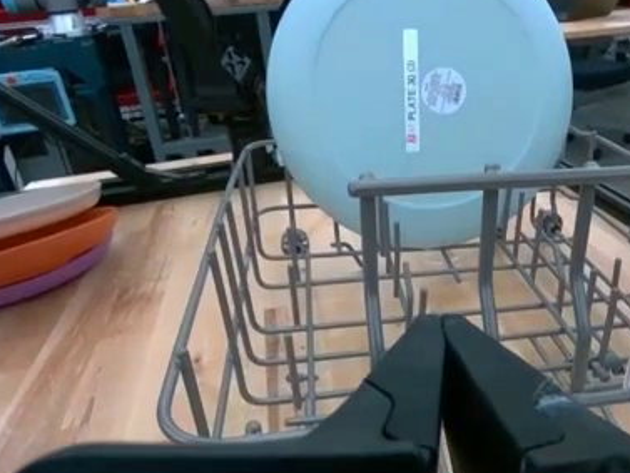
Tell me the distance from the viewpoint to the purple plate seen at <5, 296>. Its depth is about 20.7 inches.
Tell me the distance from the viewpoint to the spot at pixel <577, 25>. Its depth is about 86.4 inches.
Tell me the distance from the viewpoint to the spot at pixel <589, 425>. Its depth is about 2.3 inches.
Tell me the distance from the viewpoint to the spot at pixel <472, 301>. Its depth is about 16.8 inches.
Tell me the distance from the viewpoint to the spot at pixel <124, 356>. Its depth is about 17.2 inches.
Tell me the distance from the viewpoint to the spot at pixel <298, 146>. Its depth is about 11.6 inches.
